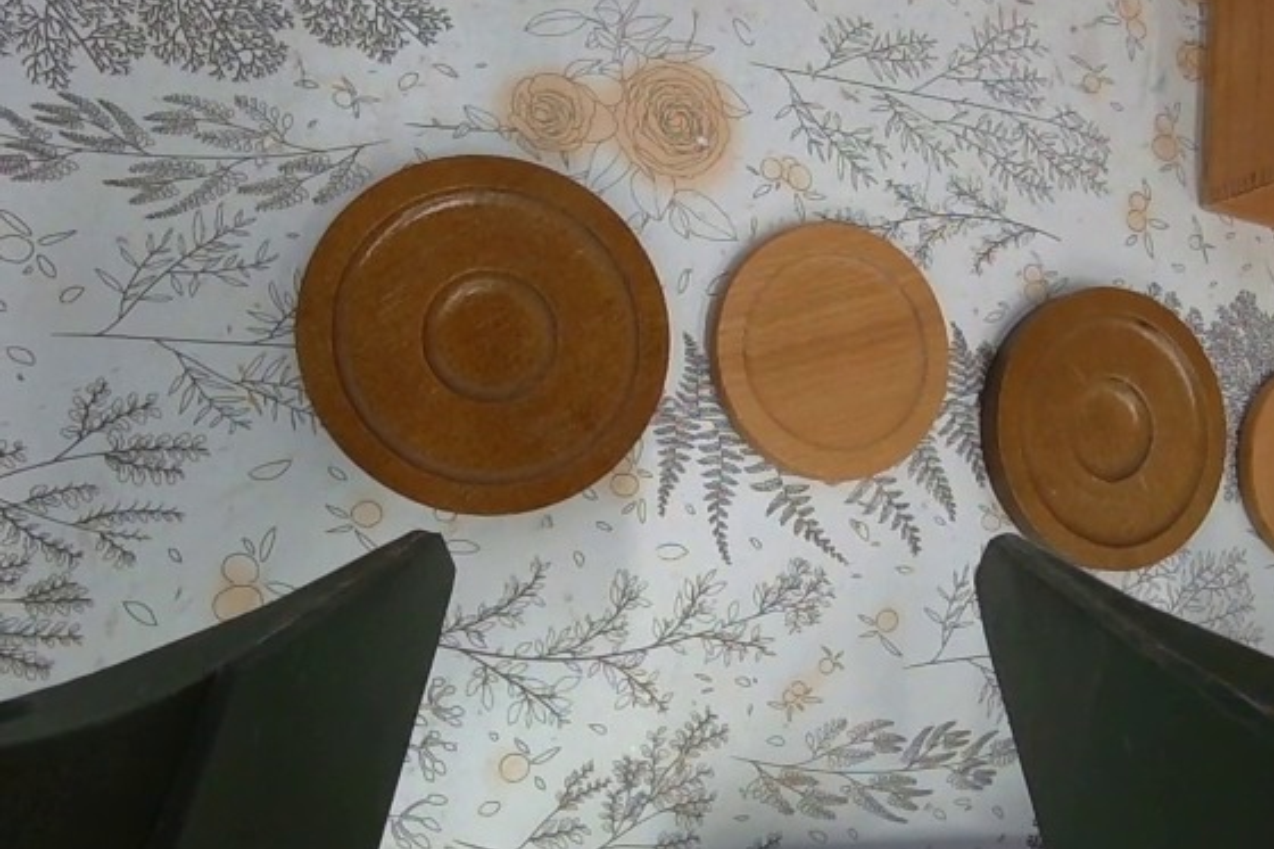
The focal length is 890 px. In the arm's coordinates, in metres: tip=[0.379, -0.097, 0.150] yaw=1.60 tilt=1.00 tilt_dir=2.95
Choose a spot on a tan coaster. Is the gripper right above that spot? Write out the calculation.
Tan coaster: at (831, 351)
Going straight down, the gripper lands at: (573, 536)
Gap right in the image: about 0.086 m
Gap up in the image: about 0.063 m
Image right, in the arm's axes = (cos(yaw), sin(yaw)) = (cos(1.60), sin(1.60)) = (-0.029, 1.000)
Image up, in the arm's axes = (-sin(yaw), cos(yaw)) = (-1.000, -0.029)
Move = gap right * image right + gap up * image up = 0.086 * (-0.029, 1.000) + 0.063 * (-1.000, -0.029) = (-0.065, 0.084) m
Target = tip + move = (0.379, -0.097) + (-0.065, 0.084) = (0.314, -0.013) m
Length of the move = sqrt((-0.065)^2 + 0.084^2) = 0.106 m
Lined up (within 0.02 m)? 0.106 >= 0.02, so no
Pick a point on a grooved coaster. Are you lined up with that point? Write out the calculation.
Grooved coaster: at (483, 310)
Going straight down, the gripper lands at: (573, 536)
Gap right in the image: about -0.030 m
Gap up in the image: about 0.068 m
Image right, in the arm's axes = (cos(yaw), sin(yaw)) = (cos(1.60), sin(1.60)) = (-0.029, 1.000)
Image up, in the arm's axes = (-sin(yaw), cos(yaw)) = (-1.000, -0.029)
Move = gap right * image right + gap up * image up = -0.030 * (-0.029, 1.000) + 0.068 * (-1.000, -0.029) = (-0.067, -0.032) m
Target = tip + move = (0.379, -0.097) + (-0.067, -0.032) = (0.312, -0.129) m
Length of the move = sqrt((-0.067)^2 + (-0.032)^2) = 0.074 m
Lined up (within 0.02 m)? 0.074 >= 0.02, so no
